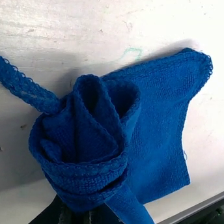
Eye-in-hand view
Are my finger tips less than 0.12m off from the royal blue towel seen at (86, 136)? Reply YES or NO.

YES

